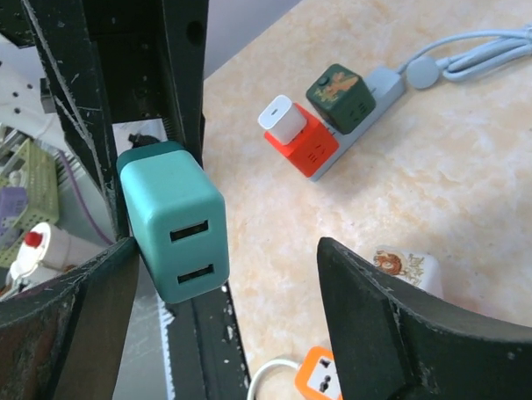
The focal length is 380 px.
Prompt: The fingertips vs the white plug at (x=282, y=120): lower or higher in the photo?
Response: Lower.

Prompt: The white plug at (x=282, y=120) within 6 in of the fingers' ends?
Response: No.

